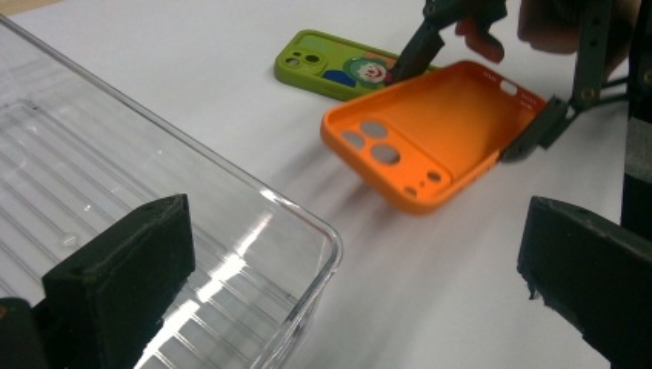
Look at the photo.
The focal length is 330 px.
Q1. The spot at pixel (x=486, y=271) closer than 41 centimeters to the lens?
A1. Yes.

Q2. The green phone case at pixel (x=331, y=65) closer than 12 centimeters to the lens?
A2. No.

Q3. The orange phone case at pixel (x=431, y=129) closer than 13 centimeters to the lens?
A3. No.

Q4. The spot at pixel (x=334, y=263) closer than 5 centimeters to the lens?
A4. No.

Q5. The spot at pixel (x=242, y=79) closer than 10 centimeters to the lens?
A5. No.

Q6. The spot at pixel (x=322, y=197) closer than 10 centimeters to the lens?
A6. No.

